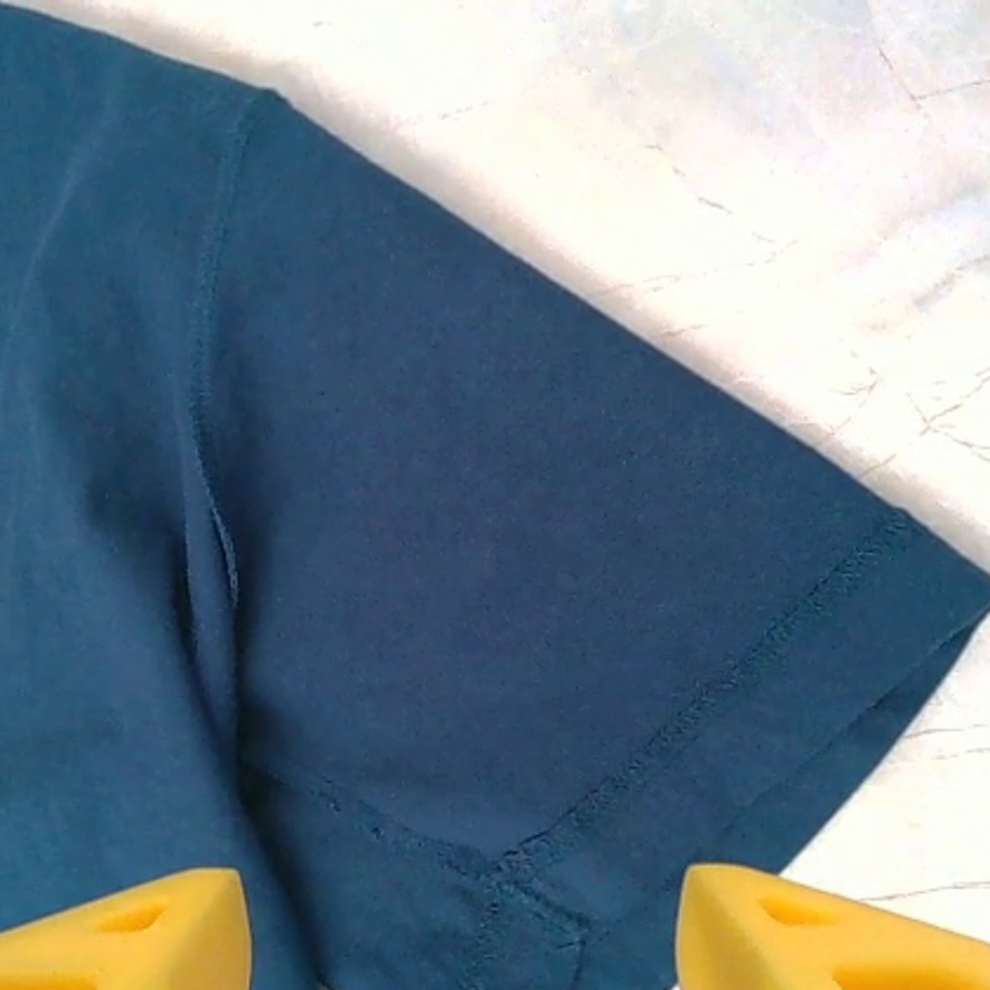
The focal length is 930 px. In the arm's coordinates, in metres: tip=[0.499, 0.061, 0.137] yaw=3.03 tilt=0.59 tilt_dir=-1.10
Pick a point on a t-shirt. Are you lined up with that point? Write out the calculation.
T-shirt: at (182, 506)
Going straight down, the gripper lands at: (639, 740)
Offset right in the picture ≈ -0.113 m
Offset up in the picture ≈ 0.055 m
Picture right, in the arm's axes = (cos(yaw), sin(yaw)) = (cos(3.03), sin(3.03)) = (-0.994, 0.111)
Picture up, in the arm's axes = (-sin(yaw), cos(yaw)) = (-0.111, -0.994)
Move = offset right · picture right + offset up · picture up = -0.113 · (-0.994, 0.111) + 0.055 · (-0.111, -0.994) = (0.106, -0.067) m
Target = tip + move = (0.499, 0.061) + (0.106, -0.067) = (0.605, -0.006) m
Distance to move = √(0.106² + (-0.067)²) = 0.125 m
Lined up (within 0.02 m)? 0.125 ≥ 0.02, so no
